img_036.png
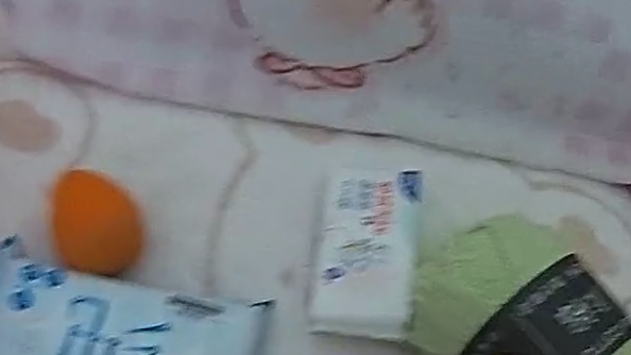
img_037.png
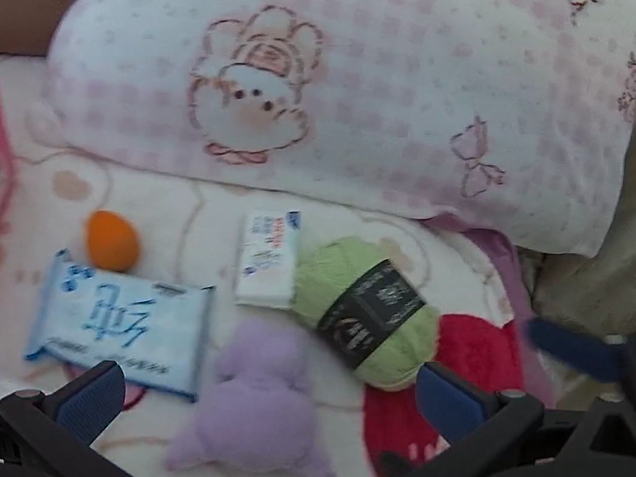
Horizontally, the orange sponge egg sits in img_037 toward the left.
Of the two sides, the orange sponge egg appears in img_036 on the left.
